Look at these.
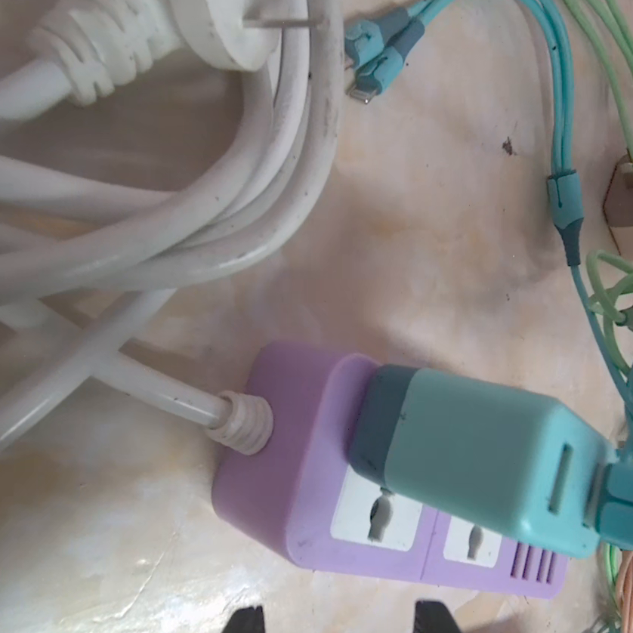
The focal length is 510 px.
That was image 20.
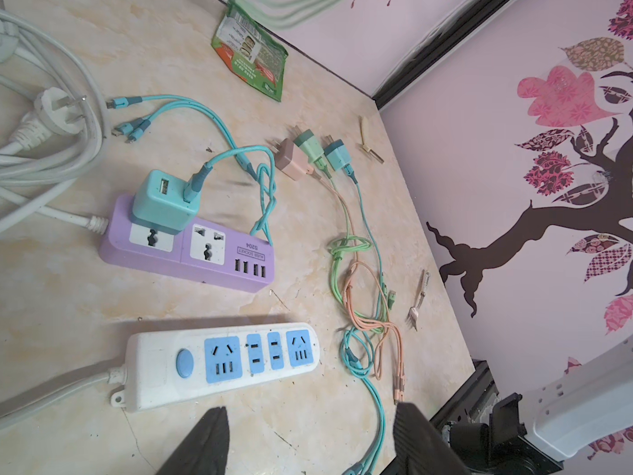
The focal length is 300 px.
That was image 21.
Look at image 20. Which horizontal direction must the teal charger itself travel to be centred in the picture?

Left

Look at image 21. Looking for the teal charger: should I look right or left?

Left

